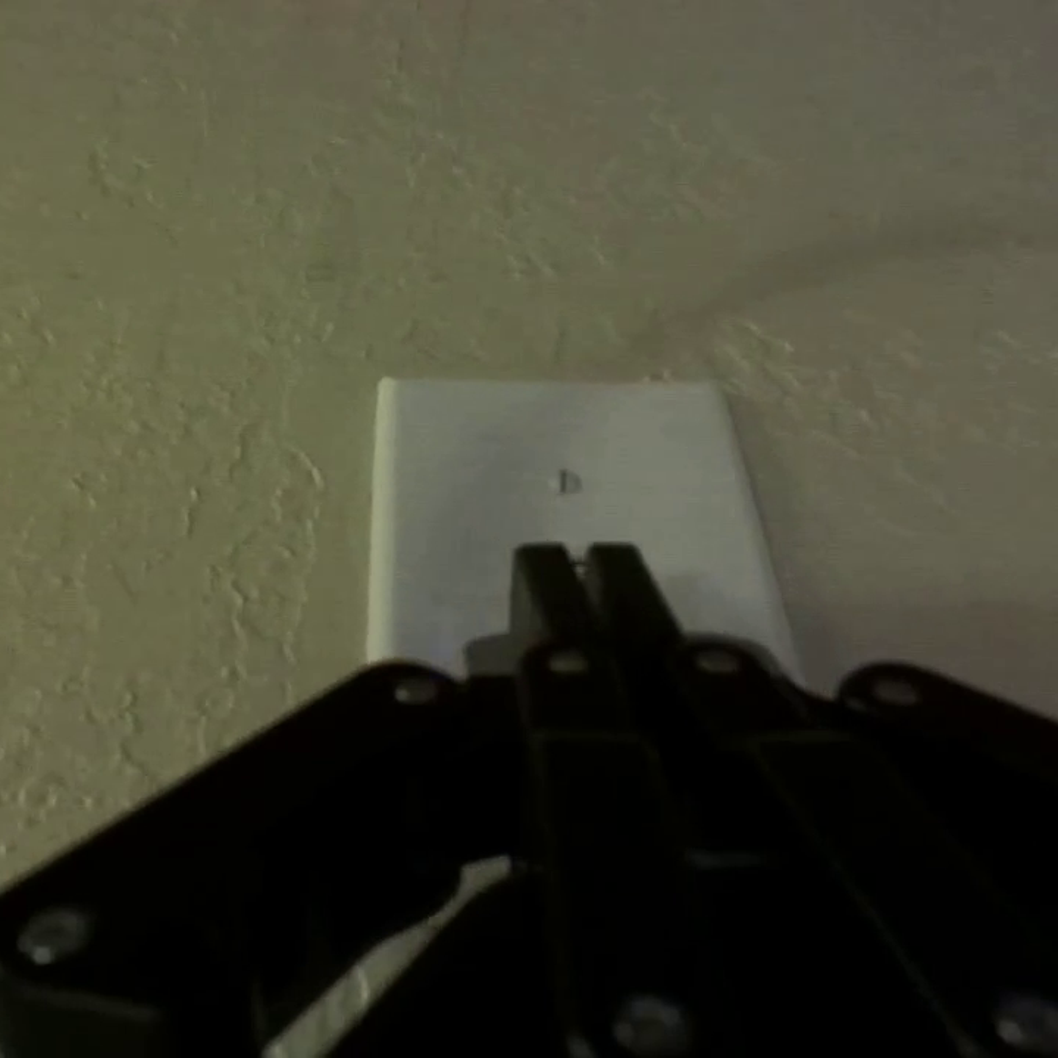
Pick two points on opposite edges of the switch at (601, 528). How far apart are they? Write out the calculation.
Physical size: about 8.1 cm
Endpoints: (370, 524), (764, 532)
Apparent size = sqrt((764 - 370)^2 + (532 - 524)^2) = 394 px
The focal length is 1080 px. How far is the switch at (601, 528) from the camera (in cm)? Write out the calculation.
Depth = focal length * physical size / apparent size = 1080 * 8.1 / 394 = 22.2 cm
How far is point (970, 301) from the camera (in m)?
0.275
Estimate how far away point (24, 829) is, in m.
0.186
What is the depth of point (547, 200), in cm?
30.4
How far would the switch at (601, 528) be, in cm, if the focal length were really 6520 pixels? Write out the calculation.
Depth = focal length * physical size / apparent size = 6520 * 8.1 / 394 = 134.0 cm
